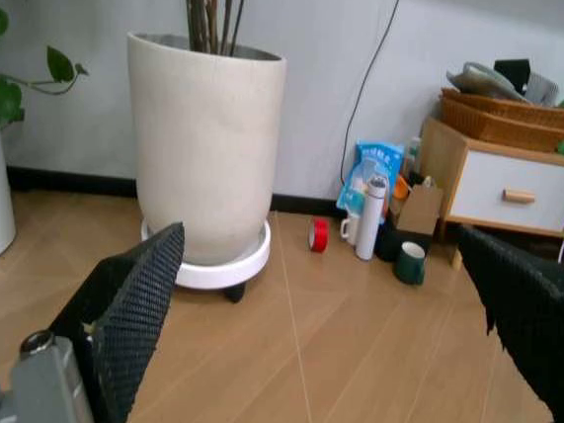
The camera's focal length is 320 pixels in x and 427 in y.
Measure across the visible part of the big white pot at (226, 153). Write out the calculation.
Physical span ~ 34.7 cm
Edge pixels: (137, 144), (275, 159)
Apparent span = sqrt((275 - 137)**2 + (159 - 144)**2) = 139 px
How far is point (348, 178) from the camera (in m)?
1.295
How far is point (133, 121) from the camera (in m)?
0.798
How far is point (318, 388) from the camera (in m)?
0.763
